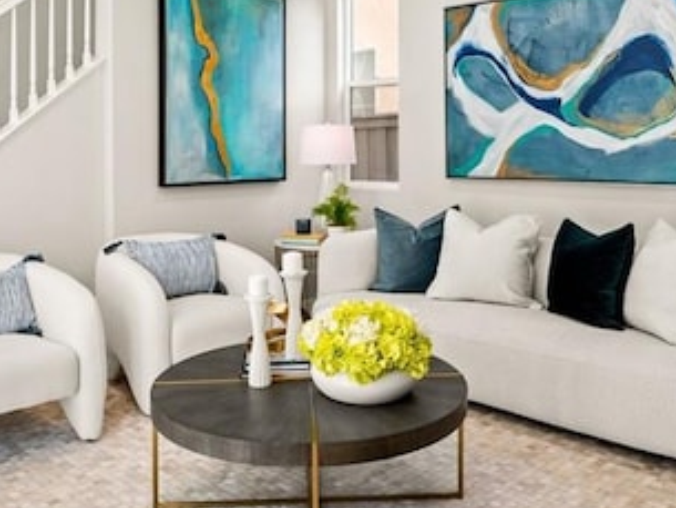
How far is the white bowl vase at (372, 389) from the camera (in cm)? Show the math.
Edges: (310, 378), (415, 385)
Real size ≈ 32.8 cm
Size in pixels = sqrt((415 - 310)^2 + (385 - 378)^2) = 105 px
Focal length ≈ 760 px
Depth = focal length * real size / size in pixels = 760 * 32.8 / 105 = 237.4 cm
